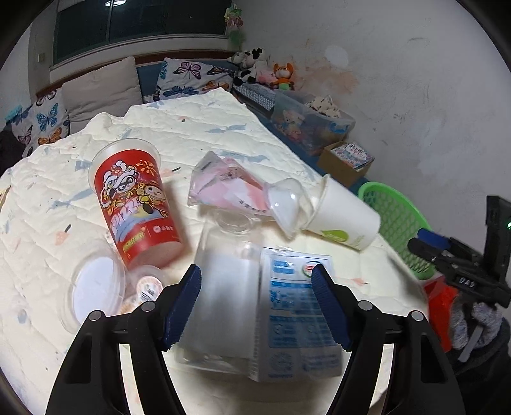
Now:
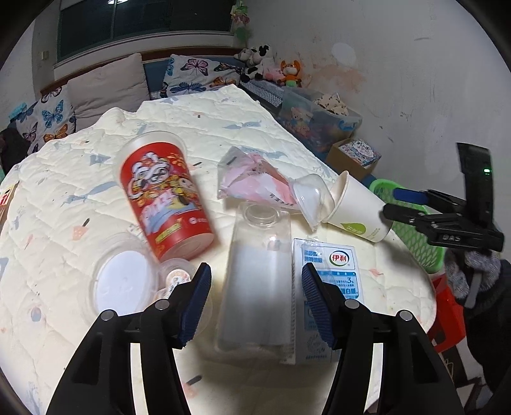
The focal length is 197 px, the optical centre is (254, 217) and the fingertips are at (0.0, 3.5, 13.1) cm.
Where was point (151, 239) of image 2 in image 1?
[119, 248]
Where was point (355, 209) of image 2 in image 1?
[336, 215]
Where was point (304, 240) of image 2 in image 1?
[275, 250]
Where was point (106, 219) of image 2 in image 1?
[86, 225]
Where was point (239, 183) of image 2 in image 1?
[208, 189]
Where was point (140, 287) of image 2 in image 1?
[111, 293]
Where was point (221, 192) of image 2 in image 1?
[191, 199]
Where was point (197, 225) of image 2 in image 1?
[161, 233]
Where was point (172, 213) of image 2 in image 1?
[136, 221]
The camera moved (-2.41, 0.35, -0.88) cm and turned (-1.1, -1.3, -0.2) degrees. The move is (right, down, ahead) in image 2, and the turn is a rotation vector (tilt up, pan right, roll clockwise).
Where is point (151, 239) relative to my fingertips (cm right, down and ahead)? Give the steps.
Match in image 1: (119, 248)
Lens distortion: too large to triangulate
Estimated depth ≈ 14.3 cm
Right of the camera ≈ -8.3 cm
Down from the camera ≈ 1.8 cm
Offset = (right, down, depth) − fingertips = (-8.3, 1.8, 14.3) − (0.0, 3.5, 13.1) = (-8.3, -1.7, 1.2) cm
If I closed now, would that point be between the fingertips? no
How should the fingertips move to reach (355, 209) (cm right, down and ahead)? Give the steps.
Match in image 1: (336, 215)
Lens distortion: too large to triangulate
Estimated depth ≈ 20.1 cm
Right of the camera ≈ 11.4 cm
Down from the camera ≈ -0.9 cm
Offset = (right, down, depth) − fingertips = (11.4, -0.9, 20.1) − (0.0, 3.5, 13.1) = (11.4, -4.4, 7.0) cm
If I closed now, would that point be between the fingertips? no
